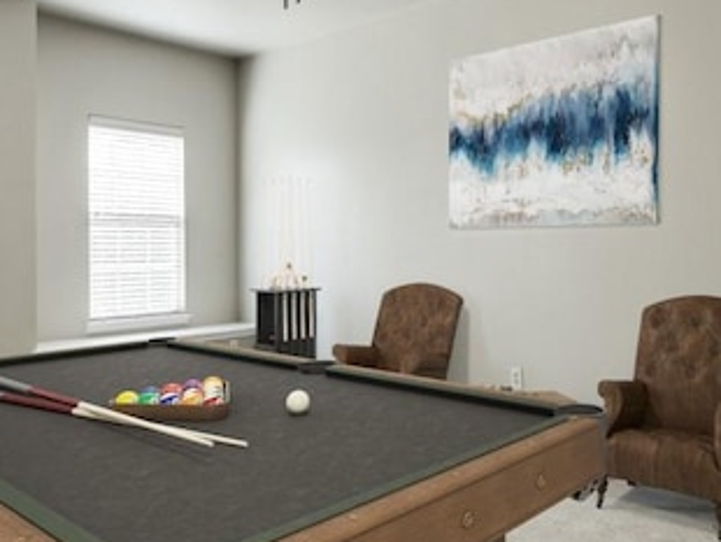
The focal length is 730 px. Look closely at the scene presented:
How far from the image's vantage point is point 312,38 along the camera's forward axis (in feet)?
17.7

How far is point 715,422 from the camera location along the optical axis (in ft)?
9.95

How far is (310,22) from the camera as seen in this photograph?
16.5ft

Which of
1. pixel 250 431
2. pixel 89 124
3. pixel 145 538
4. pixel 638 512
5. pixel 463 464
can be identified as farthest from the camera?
pixel 89 124

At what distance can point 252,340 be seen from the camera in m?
5.85

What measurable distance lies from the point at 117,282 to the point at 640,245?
362cm

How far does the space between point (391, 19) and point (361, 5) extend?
0.27m

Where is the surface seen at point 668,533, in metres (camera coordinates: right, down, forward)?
(1.26, 1.07, 3.01)

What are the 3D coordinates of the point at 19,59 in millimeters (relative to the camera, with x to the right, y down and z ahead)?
(-2080, -1294, 4366)

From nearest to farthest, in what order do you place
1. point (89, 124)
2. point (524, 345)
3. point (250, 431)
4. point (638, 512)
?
point (250, 431)
point (638, 512)
point (524, 345)
point (89, 124)

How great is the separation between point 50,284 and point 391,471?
417 centimetres

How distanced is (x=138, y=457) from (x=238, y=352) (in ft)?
4.21

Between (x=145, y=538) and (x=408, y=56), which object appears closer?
(x=145, y=538)

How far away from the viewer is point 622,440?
3193mm

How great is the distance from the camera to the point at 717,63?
3.49 metres

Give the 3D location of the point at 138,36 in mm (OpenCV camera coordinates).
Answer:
(-1667, -1764, 5368)

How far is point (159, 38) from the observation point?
214 inches

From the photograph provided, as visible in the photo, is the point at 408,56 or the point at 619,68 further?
the point at 408,56

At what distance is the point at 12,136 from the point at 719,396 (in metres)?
4.09

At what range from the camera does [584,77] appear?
3.93 metres

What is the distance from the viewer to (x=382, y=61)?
195 inches

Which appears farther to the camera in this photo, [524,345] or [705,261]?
[524,345]

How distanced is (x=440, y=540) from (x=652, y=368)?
8.37 ft
